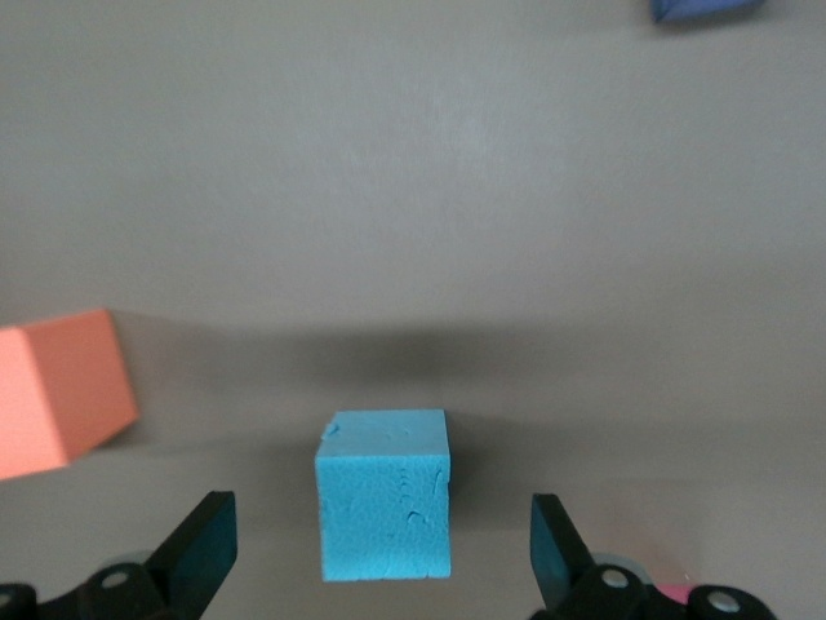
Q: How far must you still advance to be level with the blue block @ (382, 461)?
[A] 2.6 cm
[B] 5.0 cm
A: B
